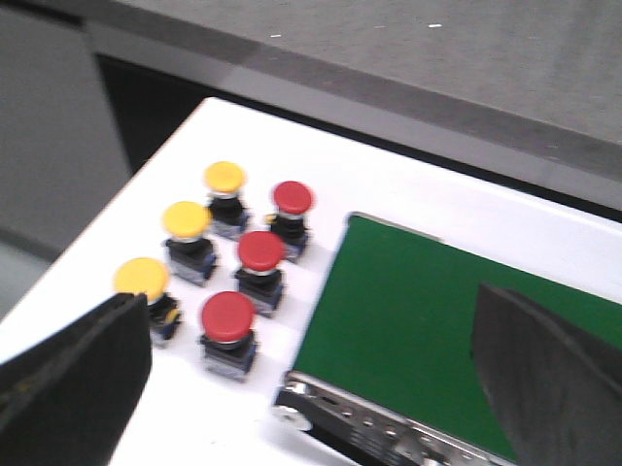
**Question:** Counting the red button at (227, 315) and the green conveyor belt at (387, 339), how many lie further left in the image than the green conveyor belt at (387, 339): one or none?
**Answer:** one

**Question:** From the camera's view, would pushing the green conveyor belt at (387, 339) on its right side make it slide toward the red button at (227, 315)?
**Answer:** yes

